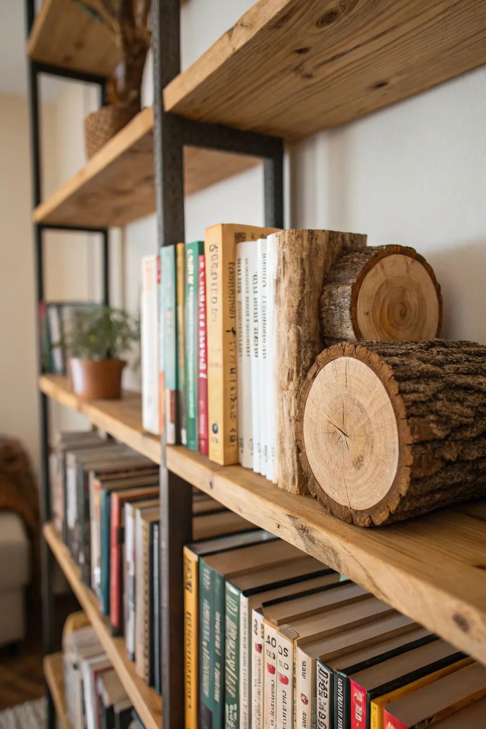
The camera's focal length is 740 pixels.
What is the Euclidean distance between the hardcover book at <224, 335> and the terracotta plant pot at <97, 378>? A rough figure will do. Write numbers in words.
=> six hundred millimetres
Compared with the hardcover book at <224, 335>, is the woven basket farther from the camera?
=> yes
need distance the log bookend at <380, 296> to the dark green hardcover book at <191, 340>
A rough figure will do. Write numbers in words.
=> two hundred forty-six millimetres
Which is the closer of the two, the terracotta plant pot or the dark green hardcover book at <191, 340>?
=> the dark green hardcover book
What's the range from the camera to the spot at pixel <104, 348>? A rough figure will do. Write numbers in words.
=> one thousand three hundred ninety-five millimetres
